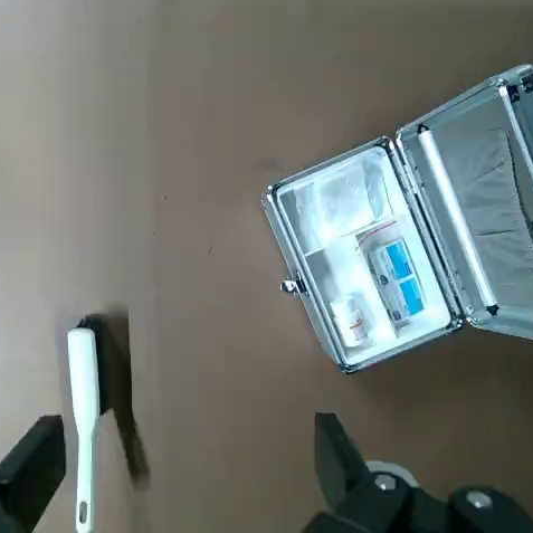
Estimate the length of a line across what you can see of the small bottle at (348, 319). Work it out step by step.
Actual span ≈ 6.0 cm
Edge pixels: (340, 298), (359, 344)
Span in the image = √((359 - 340)² + (344 - 298)²) = 50 px
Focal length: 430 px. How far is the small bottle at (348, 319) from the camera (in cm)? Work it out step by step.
Depth = focal length · actual span / span in the image = 430 · 6.0 / 50 = 51.6 cm
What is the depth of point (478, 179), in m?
0.44
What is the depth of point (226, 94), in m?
0.62
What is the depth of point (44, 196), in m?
0.64
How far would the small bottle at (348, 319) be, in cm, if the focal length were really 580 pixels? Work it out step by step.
Depth = focal length · actual span / span in the image = 580 · 6.0 / 50 = 69.6 cm
